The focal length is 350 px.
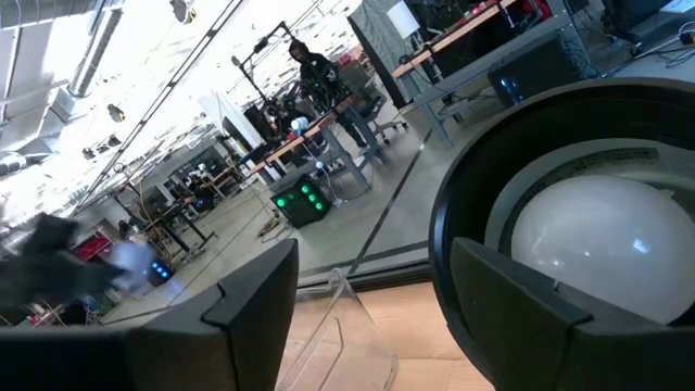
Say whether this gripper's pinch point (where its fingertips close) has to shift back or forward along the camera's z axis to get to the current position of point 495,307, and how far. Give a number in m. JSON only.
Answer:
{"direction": "back", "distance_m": 0.028}

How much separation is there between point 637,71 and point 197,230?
536.6cm

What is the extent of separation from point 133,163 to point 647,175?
5.722m

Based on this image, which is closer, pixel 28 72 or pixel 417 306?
pixel 417 306

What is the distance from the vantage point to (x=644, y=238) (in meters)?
0.112

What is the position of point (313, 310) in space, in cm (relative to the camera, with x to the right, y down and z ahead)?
(-4.4, 15.5, 46.8)

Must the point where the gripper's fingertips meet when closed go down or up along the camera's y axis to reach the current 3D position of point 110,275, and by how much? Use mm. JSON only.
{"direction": "down", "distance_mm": 85}

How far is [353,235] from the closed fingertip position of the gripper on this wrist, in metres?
2.828

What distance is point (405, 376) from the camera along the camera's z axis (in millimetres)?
319

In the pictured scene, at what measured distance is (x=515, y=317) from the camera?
73 millimetres

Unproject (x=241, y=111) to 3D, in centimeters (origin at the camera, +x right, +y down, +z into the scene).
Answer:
(-135.5, -106.3, 456.5)

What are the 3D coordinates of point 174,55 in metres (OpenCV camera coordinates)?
(-2.242, -1.792, 4.569)

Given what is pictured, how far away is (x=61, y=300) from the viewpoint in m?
0.413

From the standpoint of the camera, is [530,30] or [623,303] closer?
[623,303]

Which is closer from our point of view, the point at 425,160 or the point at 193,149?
the point at 425,160

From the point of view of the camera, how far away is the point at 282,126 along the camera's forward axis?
3.545 meters

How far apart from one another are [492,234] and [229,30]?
16.879 ft

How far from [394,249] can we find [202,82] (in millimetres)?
3802

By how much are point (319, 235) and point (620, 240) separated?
3.353 m

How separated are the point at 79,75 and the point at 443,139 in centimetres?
394.5

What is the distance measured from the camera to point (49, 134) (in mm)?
4328

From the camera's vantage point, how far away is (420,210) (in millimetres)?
2536

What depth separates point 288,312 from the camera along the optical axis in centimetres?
9.2

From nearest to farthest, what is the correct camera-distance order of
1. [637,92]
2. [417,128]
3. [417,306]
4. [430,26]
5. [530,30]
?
[637,92], [417,306], [530,30], [430,26], [417,128]

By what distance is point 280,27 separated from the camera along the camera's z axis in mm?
4145

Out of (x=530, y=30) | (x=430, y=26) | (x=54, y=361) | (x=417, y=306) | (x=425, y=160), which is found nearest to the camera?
(x=54, y=361)

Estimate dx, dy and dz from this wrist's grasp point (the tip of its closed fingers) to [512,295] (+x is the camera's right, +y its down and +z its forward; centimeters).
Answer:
(2.5, 0.3, -3.5)
